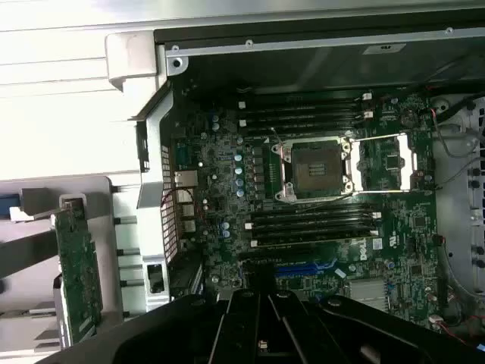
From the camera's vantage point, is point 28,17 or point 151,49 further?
point 28,17

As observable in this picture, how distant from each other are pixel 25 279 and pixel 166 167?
0.25 meters

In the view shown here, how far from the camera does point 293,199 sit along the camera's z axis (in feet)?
1.15

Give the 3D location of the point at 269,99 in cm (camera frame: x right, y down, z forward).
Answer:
(3.3, -10.0, 34.6)

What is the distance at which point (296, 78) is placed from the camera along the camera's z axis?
30.8cm

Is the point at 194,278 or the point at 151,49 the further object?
the point at 194,278

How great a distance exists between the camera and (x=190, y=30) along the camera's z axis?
197 millimetres

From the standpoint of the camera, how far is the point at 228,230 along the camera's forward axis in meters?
0.35

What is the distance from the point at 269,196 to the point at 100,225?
0.21m

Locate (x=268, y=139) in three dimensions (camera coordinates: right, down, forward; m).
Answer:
(0.031, -0.053, 0.349)

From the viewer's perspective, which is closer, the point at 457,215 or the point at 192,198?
the point at 192,198

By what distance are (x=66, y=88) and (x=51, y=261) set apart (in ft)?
0.70

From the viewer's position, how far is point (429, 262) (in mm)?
359

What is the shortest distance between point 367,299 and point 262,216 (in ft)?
0.53

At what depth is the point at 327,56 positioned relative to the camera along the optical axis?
23.7cm

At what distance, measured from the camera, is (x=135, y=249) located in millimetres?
370

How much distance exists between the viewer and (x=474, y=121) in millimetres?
366
